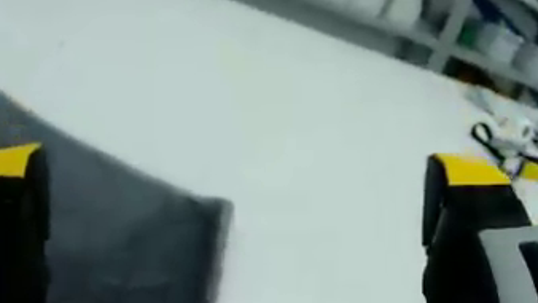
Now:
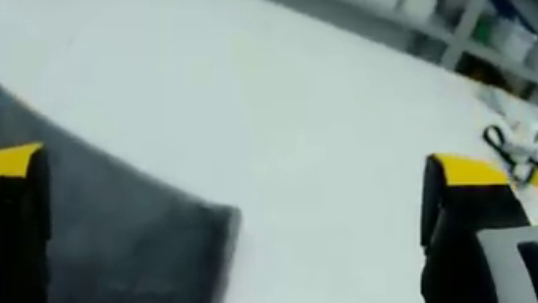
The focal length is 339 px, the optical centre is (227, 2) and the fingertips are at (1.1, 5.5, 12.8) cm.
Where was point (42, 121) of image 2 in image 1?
[34, 120]
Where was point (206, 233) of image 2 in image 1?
[198, 226]
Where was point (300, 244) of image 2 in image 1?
[291, 238]
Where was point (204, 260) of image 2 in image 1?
[197, 251]
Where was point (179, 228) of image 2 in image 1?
[172, 223]
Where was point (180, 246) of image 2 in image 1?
[173, 239]
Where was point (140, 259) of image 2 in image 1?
[134, 253]
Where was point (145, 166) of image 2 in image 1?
[137, 162]
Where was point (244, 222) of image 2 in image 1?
[236, 216]
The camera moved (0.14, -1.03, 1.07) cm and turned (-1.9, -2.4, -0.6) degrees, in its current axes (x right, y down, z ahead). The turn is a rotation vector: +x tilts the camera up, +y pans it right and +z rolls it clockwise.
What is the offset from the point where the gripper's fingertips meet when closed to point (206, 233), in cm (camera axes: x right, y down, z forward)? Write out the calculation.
In image 1: (198, 226)
Lens distortion: too large to triangulate
Depth ≈ 21.4 cm
Right of the camera ≈ -1.6 cm
Down from the camera ≈ 17.6 cm
From the fingertips = (right, down, depth) - fingertips = (-1.6, 17.6, 21.4) - (1.1, 5.5, 12.8) = (-2.7, 12.1, 8.6) cm
Between the fingers? no
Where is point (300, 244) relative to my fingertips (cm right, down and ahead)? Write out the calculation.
In image 1: (291, 238)
Lens distortion: too large to triangulate
Depth ≈ 22.8 cm
Right of the camera ≈ 6.1 cm
Down from the camera ≈ 20.5 cm
From the fingertips = (right, down, depth) - fingertips = (6.1, 20.5, 22.8) - (1.1, 5.5, 12.8) = (5.0, 15.0, 10.0) cm
Between the fingers? no
